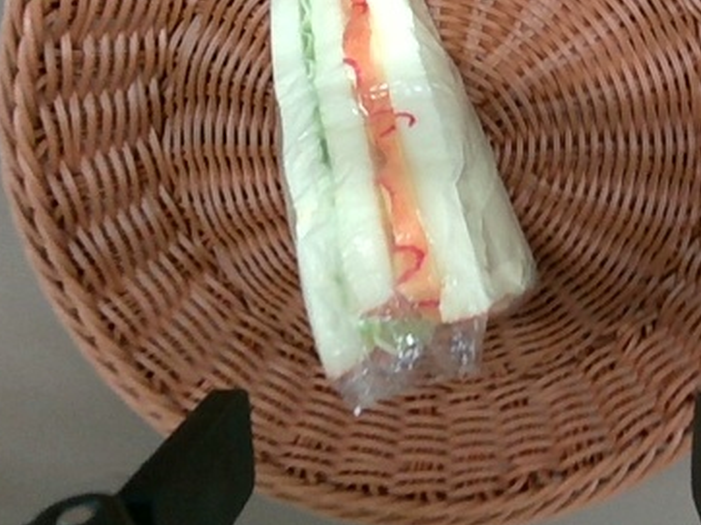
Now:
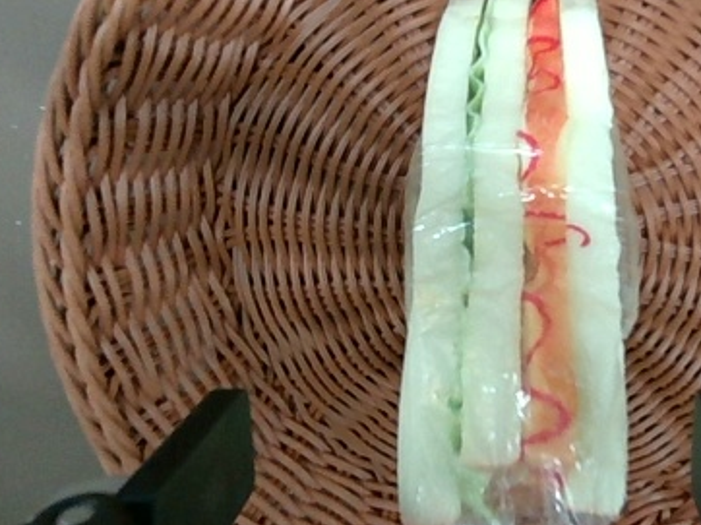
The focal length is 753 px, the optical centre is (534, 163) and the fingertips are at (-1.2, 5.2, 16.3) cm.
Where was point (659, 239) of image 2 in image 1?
[546, 133]
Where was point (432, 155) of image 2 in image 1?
[285, 105]
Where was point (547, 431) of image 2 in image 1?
[409, 270]
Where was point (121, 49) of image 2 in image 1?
[42, 58]
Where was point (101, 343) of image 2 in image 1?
[98, 304]
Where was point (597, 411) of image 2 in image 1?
[445, 243]
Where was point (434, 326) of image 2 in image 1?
[311, 229]
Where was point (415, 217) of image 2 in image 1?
[283, 155]
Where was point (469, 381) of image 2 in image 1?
[346, 257]
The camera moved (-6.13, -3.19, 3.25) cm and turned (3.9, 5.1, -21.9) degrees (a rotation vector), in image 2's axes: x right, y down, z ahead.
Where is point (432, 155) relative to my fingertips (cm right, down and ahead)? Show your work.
In image 1: (285, 105)
Lens distortion: small
Corrected for the turn = (285, 105) rotated by (-3.9, -5.1, 21.9) degrees = (243, 50)
Shift in x = 243 - 432 = -189 px
Pixels from centre = 243 - 534 = -291 px
Depth = (focal length * move right - pixels from centre * move ahead) / shift = (753 * (-6.13) - (-291) * 3.25) / (-189) = (-4615.89 - (-945.75)) / (-189) = -3670.14 / (-189) = 19.4 cm
Right of the camera = (x - centre x) * depth / focal length = (432 - 534) * 19.4 / 753 = -2.6 cm
Down from the camera = (y - centre y) * depth / focal length = (155 - 163) * 19.4 / 753 = -0.2 cm
Offset = (right, down, depth) - fingertips = (-2.6, -0.2, 19.4) - (-1.2, 5.2, 16.3) = (-1.4, -5.4, 3.1) cm
Between the fingers? no
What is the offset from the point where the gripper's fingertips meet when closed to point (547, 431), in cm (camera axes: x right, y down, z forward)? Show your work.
In image 1: (409, 270)
Lens distortion: small
Corrected for the turn = (409, 270) rotated by (-3.9, -5.1, 21.9) degrees = (297, 255)
Shift in x = 297 - 547 = -250 px
Pixels from centre = 297 - 534 = -237 px
Depth = (focal length * move right - pixels from centre * move ahead) / shift = (753 * (-6.13) - (-237) * 3.25) / (-250) = (-4615.89 - (-770.25)) / (-250) = -3845.64 / (-250) = 15.4 cm
Right of the camera = (x - centre x) * depth / focal length = (547 - 534) * 15.4 / 753 = 0.3 cm
Down from the camera = (y - centre y) * depth / focal length = (431 - 163) * 15.4 / 753 = 5.5 cm
Offset = (right, down, depth) - fingertips = (0.3, 5.5, 15.4) - (-1.2, 5.2, 16.3) = (1.5, 0.3, -0.9) cm
Between the fingers? yes
